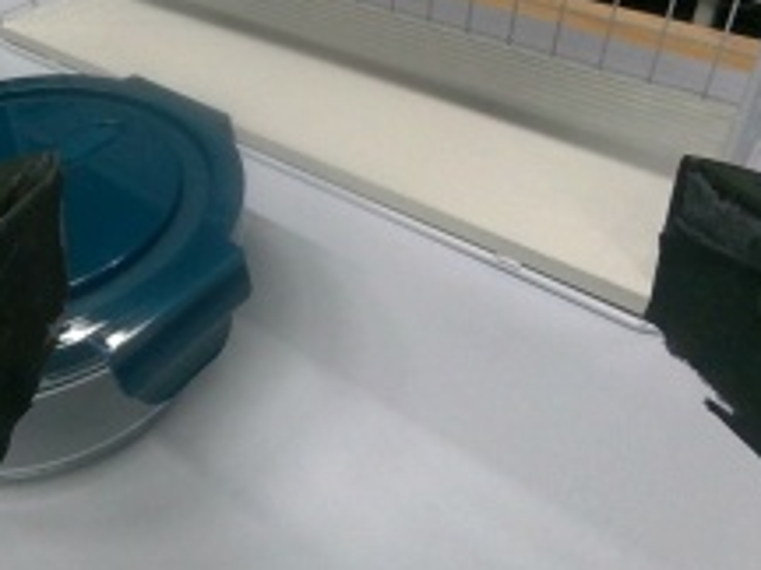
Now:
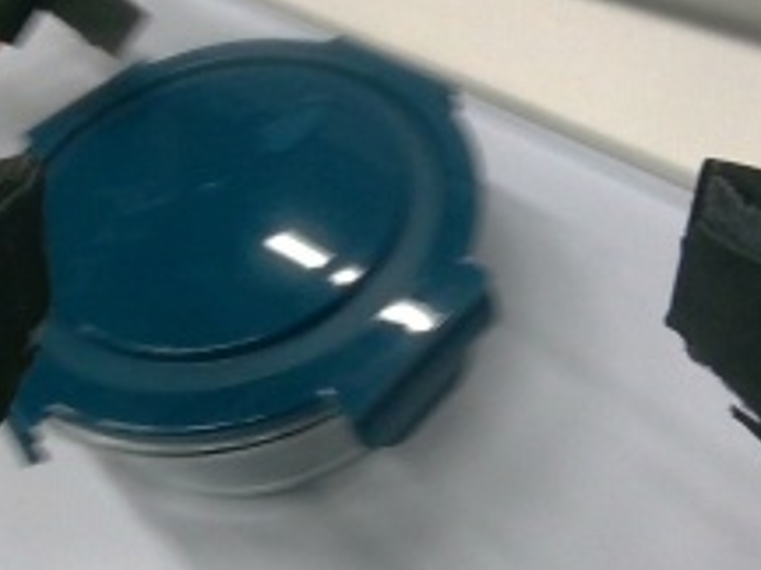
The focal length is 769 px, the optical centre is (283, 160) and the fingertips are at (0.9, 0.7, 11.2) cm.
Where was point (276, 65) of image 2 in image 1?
[74, 95]
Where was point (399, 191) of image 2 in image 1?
[171, 195]
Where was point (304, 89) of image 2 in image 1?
[97, 115]
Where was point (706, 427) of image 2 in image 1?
[434, 411]
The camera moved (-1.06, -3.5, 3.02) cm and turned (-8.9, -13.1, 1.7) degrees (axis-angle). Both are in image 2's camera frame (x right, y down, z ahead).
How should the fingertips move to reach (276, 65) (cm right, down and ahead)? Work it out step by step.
In image 1: (74, 95)
Lens distortion: small
Without the rotation = (74, 95) rotated by (8.9, 13.1, -1.7) degrees = (249, -20)
Parallax in y = -20 − 65 = -85 px
Pixels from centre = -20 − 160 = -180 px
Depth = (focal length × move down − pixels from centre × move ahead) / parallax = (769 × (-3.5) − (-180) × 3.02) / (-85) = (-2691.5 − (-543.6)) / (-85) = -2147.9 / (-85) = 25.3 cm
Right of the camera = (x − centre x) × depth / focal length = (276 − 283) × 25.3 / 769 = -0.2 cm
Down from the camera = (y − centre y) × depth / focal length = (65 − 160) × 25.3 / 769 = -3.1 cm
From the fingertips = (right, down, depth) − fingertips = (-0.2, -3.1, 25.3) − (0.9, 0.7, 11.2) = (-1.1, -3.8, 14.1) cm
Would the fingertips close on that exact spot? no
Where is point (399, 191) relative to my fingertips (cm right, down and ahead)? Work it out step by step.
In image 1: (171, 195)
Lens distortion: small
Without the rotation = (171, 195) rotated by (8.9, 13.1, -1.7) degrees = (347, 76)
Parallax in y = 76 − 191 = -115 px
Pixels from centre = 76 − 160 = -84 px
Depth = (focal length × move down − pixels from centre × move ahead) / parallax = (769 × (-3.5) − (-84) × 3.02) / (-115) = (-2691.5 − (-253.68)) / (-115) = -2437.82 / (-115) = 21.2 cm
Right of the camera = (x − centre x) × depth / focal length = (399 − 283) × 21.2 / 769 = 3.2 cm
Down from the camera = (y − centre y) × depth / focal length = (191 − 160) × 21.2 / 769 = 0.9 cm
From the fingertips = (right, down, depth) − fingertips = (3.2, 0.9, 21.2) − (0.9, 0.7, 11.2) = (2.3, 0.2, 10.0) cm
Would the fingertips close on that exact spot? no
